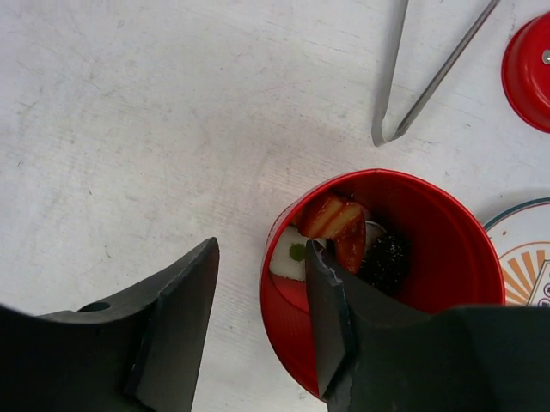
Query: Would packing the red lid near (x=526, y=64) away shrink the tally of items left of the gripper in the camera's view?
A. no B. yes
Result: A.
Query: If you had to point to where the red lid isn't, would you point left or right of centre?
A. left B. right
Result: A.
